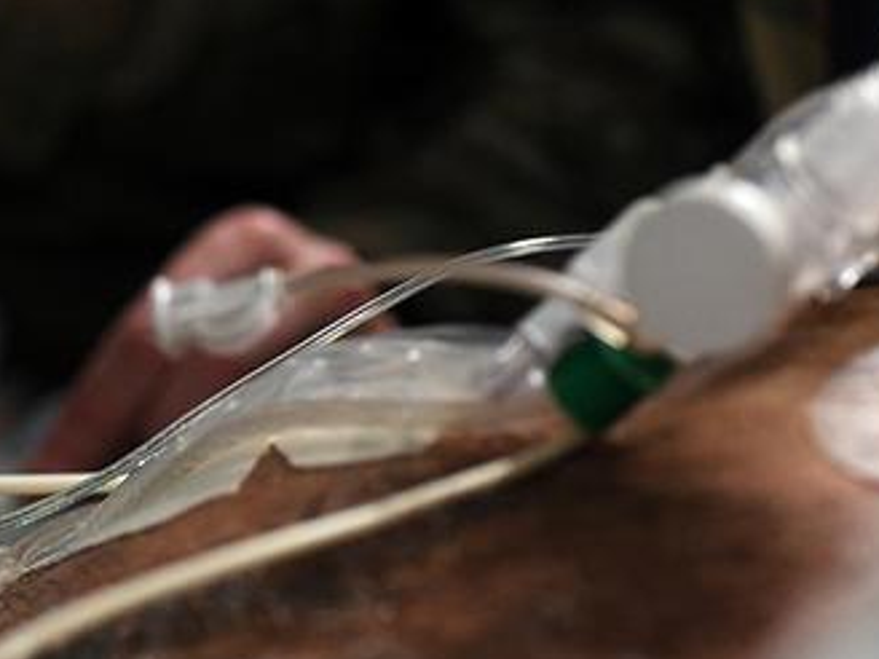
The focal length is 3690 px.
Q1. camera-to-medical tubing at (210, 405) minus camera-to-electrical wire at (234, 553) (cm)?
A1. 15.7

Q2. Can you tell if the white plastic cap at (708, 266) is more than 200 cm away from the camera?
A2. Nope.

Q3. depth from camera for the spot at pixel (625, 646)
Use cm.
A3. 77.6

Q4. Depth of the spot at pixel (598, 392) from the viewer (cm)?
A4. 84.1

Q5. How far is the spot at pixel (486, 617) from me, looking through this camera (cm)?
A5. 79.9

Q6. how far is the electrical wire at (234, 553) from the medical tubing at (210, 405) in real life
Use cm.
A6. 16.1

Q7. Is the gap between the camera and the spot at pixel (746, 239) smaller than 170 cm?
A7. Yep.

